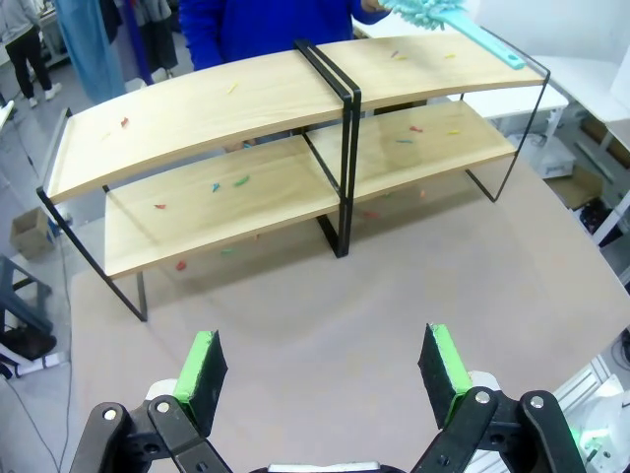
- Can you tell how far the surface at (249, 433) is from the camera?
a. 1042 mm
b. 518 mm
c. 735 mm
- b
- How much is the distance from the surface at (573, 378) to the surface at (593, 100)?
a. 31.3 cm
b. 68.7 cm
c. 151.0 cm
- c
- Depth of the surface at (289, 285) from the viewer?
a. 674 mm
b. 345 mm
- a
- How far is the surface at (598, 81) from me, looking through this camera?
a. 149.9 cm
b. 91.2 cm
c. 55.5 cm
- a
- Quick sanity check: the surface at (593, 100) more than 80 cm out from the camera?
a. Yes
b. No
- a
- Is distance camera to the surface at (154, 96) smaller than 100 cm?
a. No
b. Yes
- b
